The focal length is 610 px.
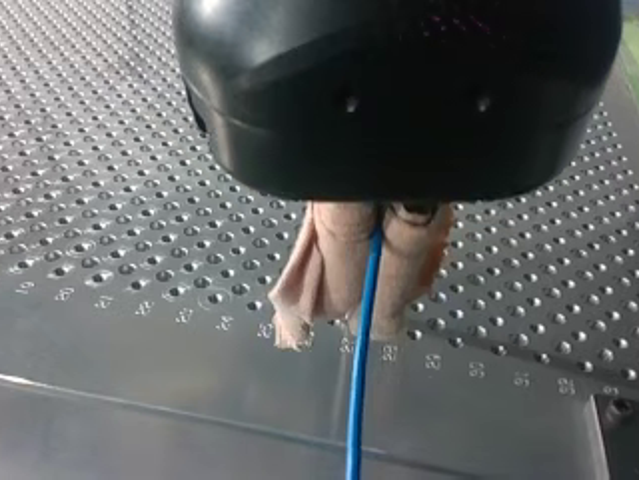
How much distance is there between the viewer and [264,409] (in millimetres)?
250

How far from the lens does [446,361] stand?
10.95 inches

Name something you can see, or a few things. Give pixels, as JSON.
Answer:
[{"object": "cable", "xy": [362, 331]}]

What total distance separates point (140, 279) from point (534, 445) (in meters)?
0.200

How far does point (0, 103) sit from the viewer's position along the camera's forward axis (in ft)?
1.491

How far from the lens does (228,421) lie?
0.244 metres

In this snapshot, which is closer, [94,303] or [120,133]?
[94,303]

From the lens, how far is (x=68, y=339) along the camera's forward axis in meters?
0.275

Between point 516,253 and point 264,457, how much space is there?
0.193 metres

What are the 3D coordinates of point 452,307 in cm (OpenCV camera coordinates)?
(6.8, 3.4, 30.8)

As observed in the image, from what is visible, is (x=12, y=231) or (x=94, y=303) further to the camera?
(x=12, y=231)

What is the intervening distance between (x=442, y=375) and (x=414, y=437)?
0.037m

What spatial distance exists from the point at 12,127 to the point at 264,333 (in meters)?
0.265

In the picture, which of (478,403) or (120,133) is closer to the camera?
(478,403)

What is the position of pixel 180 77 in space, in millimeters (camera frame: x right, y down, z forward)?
(-116, -136, 514)

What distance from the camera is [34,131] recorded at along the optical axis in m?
0.426

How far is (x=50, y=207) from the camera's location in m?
0.355

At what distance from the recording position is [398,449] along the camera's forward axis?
0.239 m
